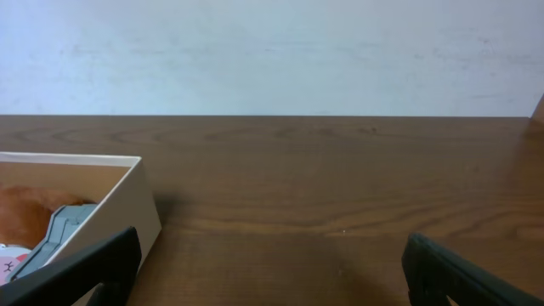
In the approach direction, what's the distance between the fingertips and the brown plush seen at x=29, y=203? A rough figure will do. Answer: Approximately 13 cm.
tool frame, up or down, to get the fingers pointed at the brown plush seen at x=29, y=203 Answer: Down.
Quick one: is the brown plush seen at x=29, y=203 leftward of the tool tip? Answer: yes
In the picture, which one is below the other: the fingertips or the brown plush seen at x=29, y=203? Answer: The fingertips.
